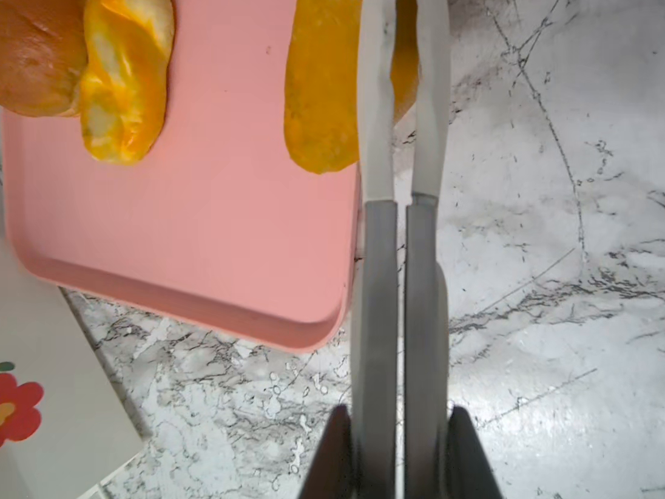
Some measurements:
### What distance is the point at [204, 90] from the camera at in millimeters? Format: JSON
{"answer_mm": 252}

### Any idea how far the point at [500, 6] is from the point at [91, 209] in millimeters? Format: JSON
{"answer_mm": 291}

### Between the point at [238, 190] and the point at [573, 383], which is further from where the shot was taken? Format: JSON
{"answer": "point at [238, 190]"}

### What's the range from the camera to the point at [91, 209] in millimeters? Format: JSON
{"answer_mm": 316}

